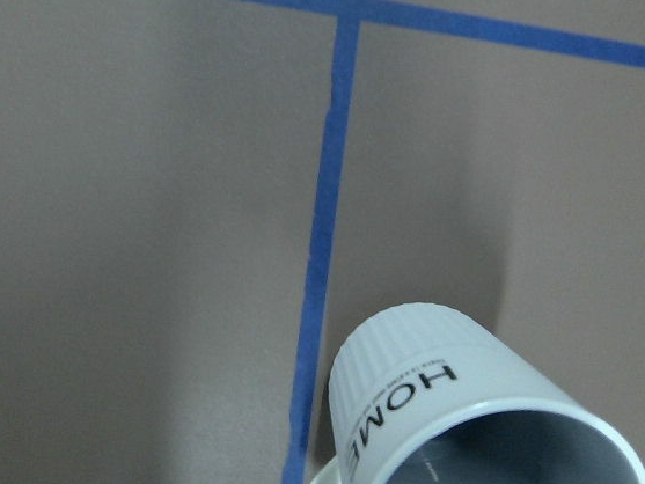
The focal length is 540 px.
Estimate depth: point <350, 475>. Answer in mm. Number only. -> 156
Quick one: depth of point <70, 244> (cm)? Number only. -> 22.4
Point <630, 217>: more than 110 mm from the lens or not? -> yes
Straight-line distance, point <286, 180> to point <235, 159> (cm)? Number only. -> 2.4
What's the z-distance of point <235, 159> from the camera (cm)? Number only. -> 22.9
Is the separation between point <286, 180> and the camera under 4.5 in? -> no
